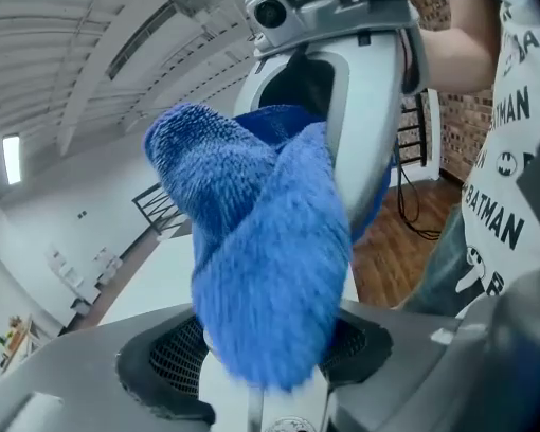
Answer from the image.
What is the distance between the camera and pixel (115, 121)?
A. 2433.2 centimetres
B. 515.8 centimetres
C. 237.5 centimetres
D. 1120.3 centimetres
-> C
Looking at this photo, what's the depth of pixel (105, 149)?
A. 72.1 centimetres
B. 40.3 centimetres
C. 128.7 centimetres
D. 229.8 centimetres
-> D
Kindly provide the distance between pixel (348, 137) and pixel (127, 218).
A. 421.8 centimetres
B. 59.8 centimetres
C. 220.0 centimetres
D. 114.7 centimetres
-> A
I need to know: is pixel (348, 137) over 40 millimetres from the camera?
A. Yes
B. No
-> A
